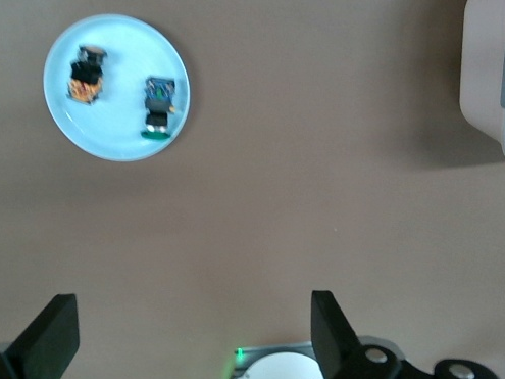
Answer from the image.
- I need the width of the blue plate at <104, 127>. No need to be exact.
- 18 centimetres.
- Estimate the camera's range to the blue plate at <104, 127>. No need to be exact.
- 53 centimetres.
